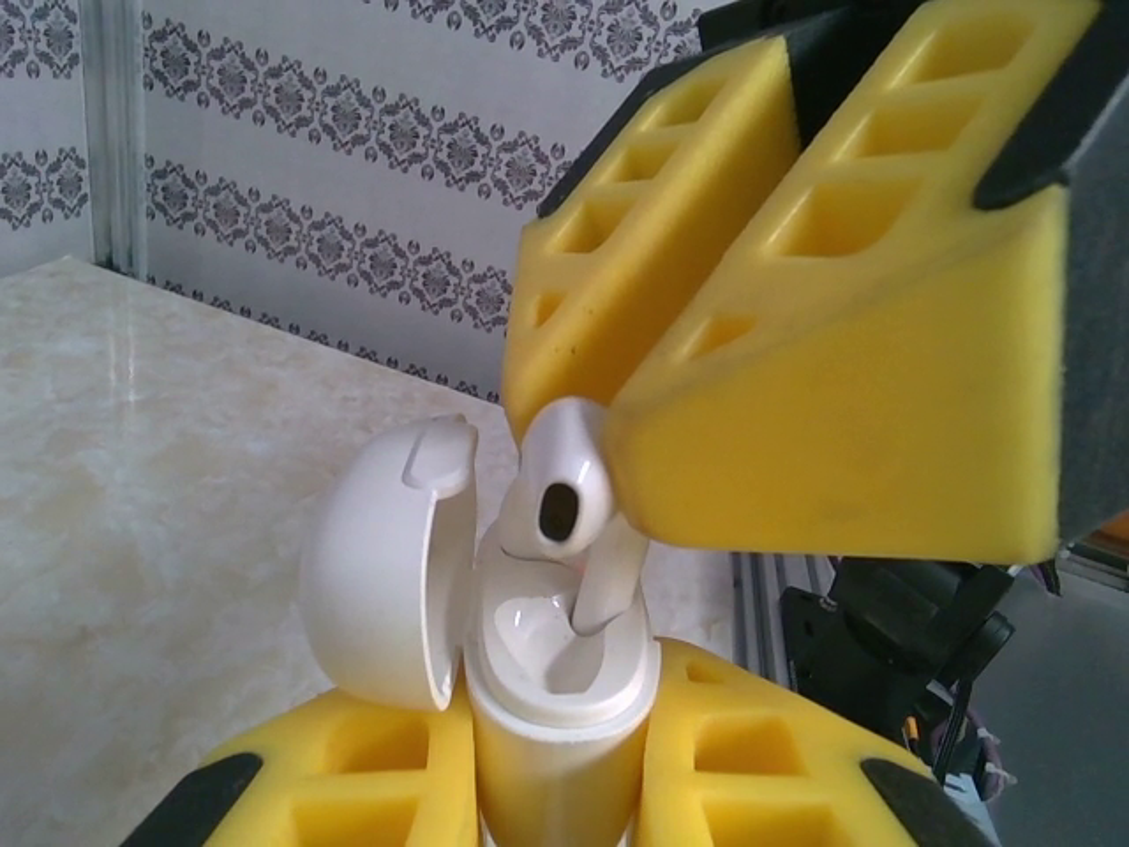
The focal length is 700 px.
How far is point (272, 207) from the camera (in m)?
0.72
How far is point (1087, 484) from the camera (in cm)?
6.3
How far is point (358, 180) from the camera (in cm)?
69.0
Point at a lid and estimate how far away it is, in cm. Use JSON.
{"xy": [390, 551], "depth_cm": 6.7}
